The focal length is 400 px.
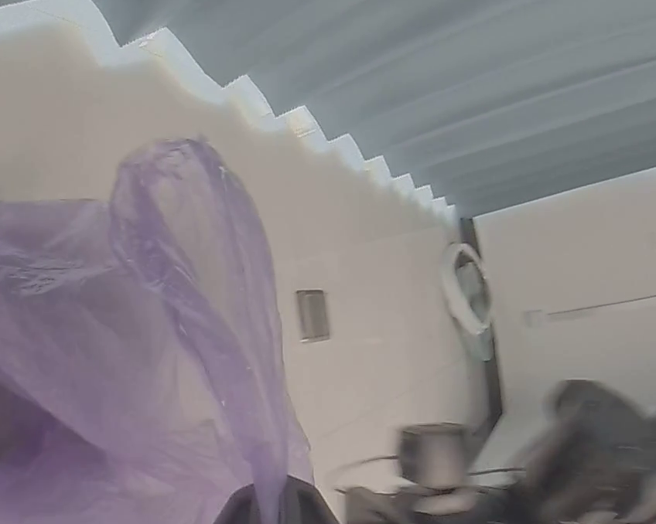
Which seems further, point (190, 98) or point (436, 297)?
point (436, 297)

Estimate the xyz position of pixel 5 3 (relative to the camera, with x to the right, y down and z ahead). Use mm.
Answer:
(-428, -370, 388)

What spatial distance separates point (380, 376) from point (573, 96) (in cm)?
92.5

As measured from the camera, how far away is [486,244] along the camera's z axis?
2028 mm

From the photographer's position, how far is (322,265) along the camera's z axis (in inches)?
38.17

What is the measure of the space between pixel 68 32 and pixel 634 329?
2.260 m

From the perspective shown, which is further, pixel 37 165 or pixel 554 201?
pixel 554 201

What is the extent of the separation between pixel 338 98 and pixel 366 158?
1.076 feet

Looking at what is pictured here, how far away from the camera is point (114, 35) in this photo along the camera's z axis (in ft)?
1.809

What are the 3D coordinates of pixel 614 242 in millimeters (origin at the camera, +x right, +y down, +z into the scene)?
(1344, -102, 1698)

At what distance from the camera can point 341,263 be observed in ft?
3.438

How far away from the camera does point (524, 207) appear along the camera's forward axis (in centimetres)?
192.0

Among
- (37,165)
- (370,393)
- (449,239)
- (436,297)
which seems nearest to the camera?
(37,165)

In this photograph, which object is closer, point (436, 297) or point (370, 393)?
point (370, 393)

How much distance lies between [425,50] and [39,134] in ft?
2.536

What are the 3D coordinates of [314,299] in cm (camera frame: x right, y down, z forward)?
(-3.0, 8.5, 91.1)

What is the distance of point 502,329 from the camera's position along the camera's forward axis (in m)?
1.980

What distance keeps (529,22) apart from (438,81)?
0.804ft

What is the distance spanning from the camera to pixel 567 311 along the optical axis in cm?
181.2

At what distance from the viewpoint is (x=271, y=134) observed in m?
0.913

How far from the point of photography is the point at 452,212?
1.963 metres

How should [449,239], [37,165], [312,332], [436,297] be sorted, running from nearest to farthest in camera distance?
[37,165]
[312,332]
[436,297]
[449,239]

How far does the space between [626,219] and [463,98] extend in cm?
125.9
